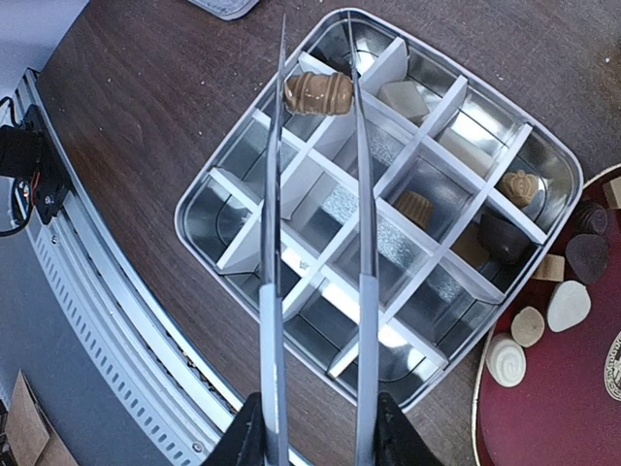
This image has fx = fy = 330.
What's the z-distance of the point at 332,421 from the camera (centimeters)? 21.9
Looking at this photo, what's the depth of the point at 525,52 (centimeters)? 19.2
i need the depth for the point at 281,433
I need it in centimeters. 7.1
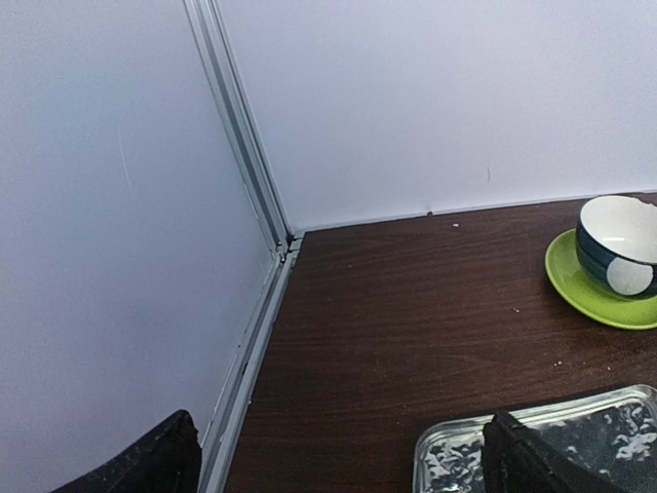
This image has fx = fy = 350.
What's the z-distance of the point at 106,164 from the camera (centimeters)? 21.5
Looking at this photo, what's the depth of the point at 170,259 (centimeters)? 28.6
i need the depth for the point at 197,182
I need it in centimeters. 34.5
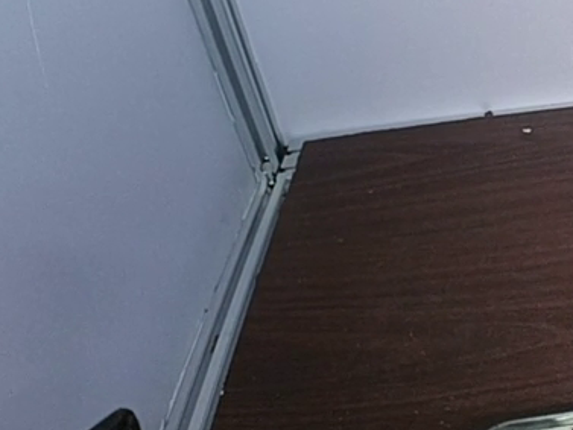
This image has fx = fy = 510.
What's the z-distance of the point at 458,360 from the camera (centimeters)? 25.0
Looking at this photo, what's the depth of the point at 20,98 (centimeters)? 23.8
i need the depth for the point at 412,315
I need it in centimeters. 28.4
